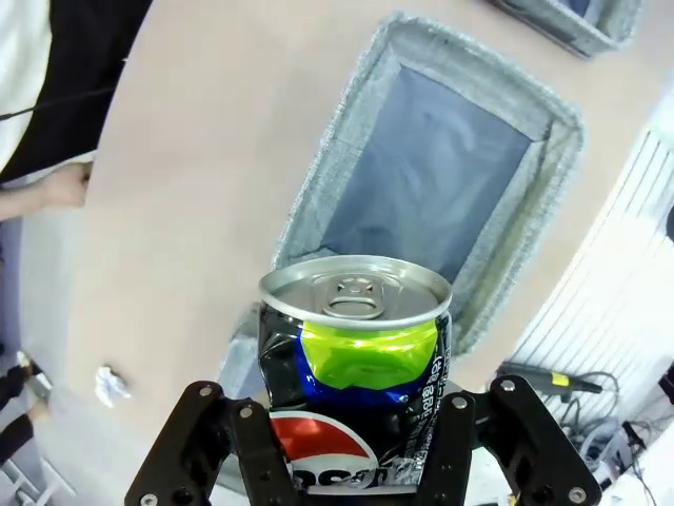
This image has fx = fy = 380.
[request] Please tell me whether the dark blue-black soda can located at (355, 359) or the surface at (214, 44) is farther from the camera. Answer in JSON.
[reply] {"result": "surface at (214, 44)"}
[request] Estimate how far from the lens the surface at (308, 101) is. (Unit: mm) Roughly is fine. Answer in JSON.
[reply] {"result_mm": 380}
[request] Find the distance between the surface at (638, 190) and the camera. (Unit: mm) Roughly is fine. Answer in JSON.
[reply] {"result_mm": 497}
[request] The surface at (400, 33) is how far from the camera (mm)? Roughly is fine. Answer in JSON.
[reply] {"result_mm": 315}
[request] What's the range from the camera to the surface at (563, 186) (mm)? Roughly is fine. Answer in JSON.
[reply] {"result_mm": 312}
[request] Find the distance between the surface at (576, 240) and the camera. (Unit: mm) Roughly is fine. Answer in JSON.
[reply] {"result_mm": 400}
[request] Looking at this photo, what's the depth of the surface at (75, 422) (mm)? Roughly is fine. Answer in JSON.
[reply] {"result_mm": 1888}
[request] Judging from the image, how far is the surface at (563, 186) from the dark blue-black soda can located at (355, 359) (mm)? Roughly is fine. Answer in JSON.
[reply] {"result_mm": 309}
